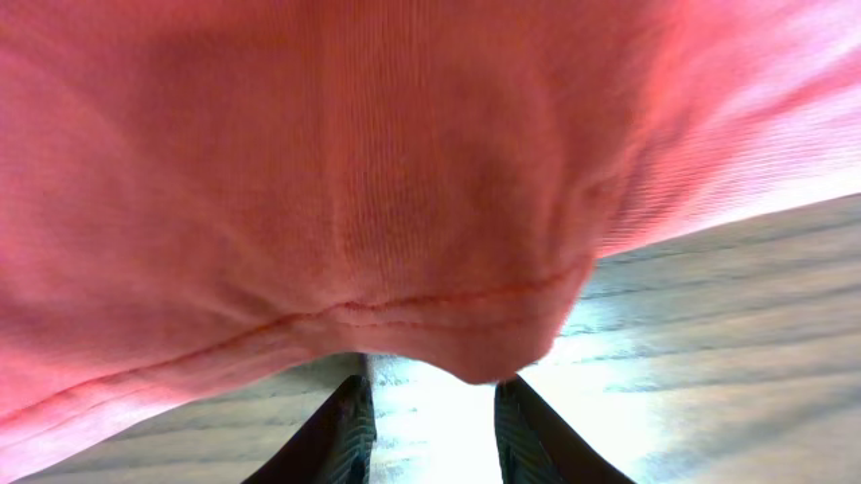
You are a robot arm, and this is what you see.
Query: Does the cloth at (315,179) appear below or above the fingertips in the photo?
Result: Above
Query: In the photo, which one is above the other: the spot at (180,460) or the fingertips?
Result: The fingertips
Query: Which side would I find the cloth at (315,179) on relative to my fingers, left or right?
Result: Left
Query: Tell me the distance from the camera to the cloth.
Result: 78 mm
